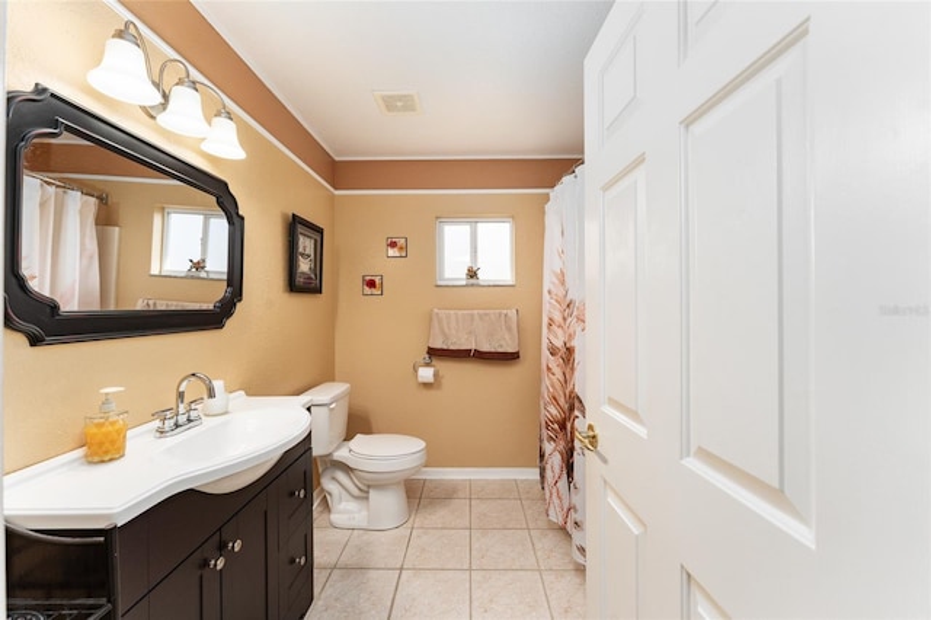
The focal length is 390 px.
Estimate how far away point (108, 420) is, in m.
1.03
